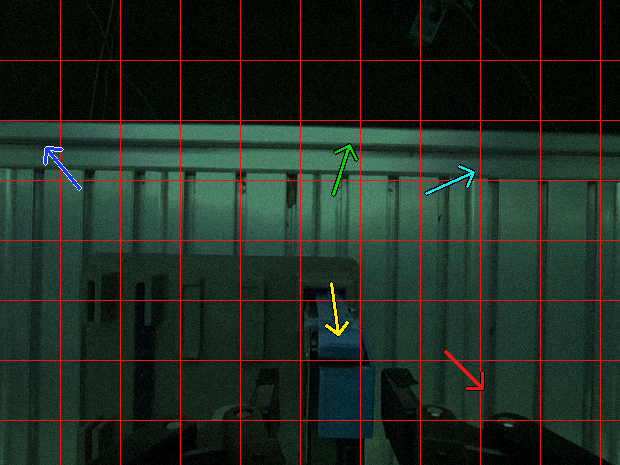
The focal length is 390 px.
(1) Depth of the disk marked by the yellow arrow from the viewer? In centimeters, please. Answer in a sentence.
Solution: The disk marked by the yellow arrow has a depth from the camera of 14.2 cm.
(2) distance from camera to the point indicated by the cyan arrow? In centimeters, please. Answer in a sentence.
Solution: The depth of the point indicated by the cyan arrow is 30.1 cm.
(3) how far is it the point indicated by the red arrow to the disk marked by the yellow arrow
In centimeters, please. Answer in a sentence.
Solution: The point indicated by the red arrow and the disk marked by the yellow arrow sit about 22.0 cm from each other.
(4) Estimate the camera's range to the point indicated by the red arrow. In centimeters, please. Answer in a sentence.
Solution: From where the picture was taken, the point indicated by the red arrow is about 30.0 cm away.
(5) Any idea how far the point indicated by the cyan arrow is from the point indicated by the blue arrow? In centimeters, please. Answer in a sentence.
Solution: The Euclidean distance from the point indicated by the cyan arrow to the point indicated by the blue arrow measures 33.6 cm.
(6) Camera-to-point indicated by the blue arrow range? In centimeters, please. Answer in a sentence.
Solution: Seen from the camera, the point indicated by the blue arrow lies at a depth of 30.0 cm.
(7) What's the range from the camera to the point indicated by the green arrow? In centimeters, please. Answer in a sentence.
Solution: The distance from the camera to the point indicated by the green arrow is 30.1 cm.
